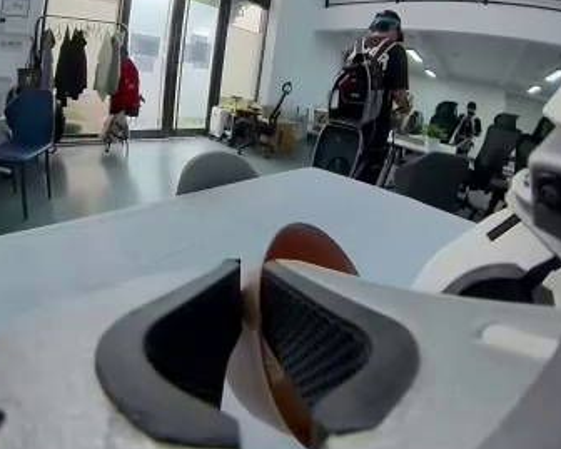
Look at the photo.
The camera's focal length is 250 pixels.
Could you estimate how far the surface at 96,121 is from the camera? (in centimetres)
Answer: 246 cm
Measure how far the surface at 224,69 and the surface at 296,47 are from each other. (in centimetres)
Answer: 145 cm
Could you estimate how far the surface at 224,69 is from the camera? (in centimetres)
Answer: 343 cm
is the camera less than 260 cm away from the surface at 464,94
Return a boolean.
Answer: false
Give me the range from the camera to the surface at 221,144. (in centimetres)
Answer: 356 cm
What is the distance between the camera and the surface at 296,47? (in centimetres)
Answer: 376 cm
